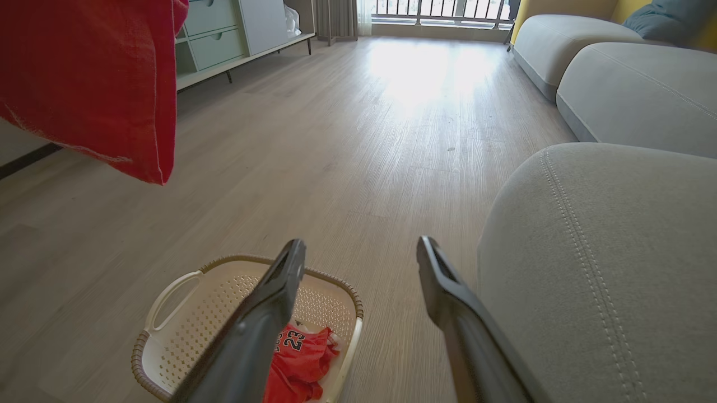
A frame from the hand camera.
> distance camera the surface at (608, 251)
Give it in centimetres.
25.8cm
> Estimate depth: the surface at (289, 21). Give it in centimetres.
182.6cm
> What is the depth value of the surface at (220, 301)? Give it in centimetres.
48.5cm
> Between the surface at (585, 23) and the surface at (616, 355), which is further from where the shot was taken?
The surface at (585, 23)
> the surface at (101, 375) further than 22cm from cam
Yes
> Find the depth of the surface at (434, 149). Give it in centimetres.
103.6cm
> What's the distance between the surface at (220, 301) and the surface at (585, 23)? Give it in centimetres.
192.1cm
